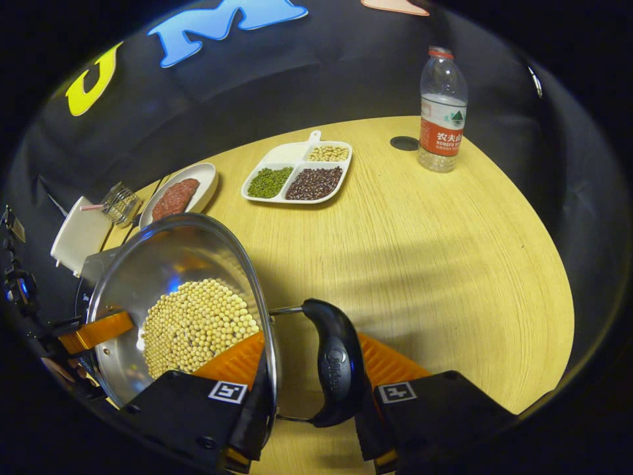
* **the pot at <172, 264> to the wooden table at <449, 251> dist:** 0.303 m.
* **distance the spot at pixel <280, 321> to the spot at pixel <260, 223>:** 0.153 m.
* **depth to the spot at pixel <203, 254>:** 0.183 m.
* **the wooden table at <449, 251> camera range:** 0.193 m.
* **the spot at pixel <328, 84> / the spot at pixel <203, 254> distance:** 0.454 m.
